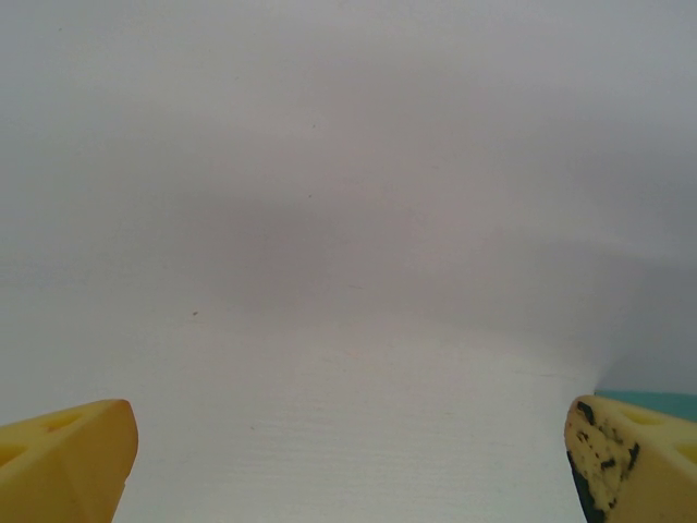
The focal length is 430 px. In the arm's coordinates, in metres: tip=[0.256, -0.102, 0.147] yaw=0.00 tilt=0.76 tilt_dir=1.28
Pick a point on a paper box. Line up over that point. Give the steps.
Paper box: at (653, 400)
Going straight down, the gripper lands at: (283, 394)
Error right in the image ≈ 0.234 m
Error up in the image ≈ -0.006 m
Image right, in the arm's axes = (cos(yaw), sin(yaw)) = (cos(0.00), sin(0.00)) = (1.000, 0.000)
Image up, in the arm's axes = (-sin(yaw), cos(yaw)) = (0.000, 1.000)
Move = error right × image right + error up × image up = 0.234 × (1.000, 0.000) + (-0.006) × (0.000, 1.000) = (0.234, -0.006) m
New position = tip + move = (0.256, -0.102) + (0.234, -0.006) = (0.490, -0.108) m
Length of the move = √(0.234² + (-0.006)²) = 0.234 m
Lined up already (within 0.02 m)? 0.234 ≥ 0.02, so no
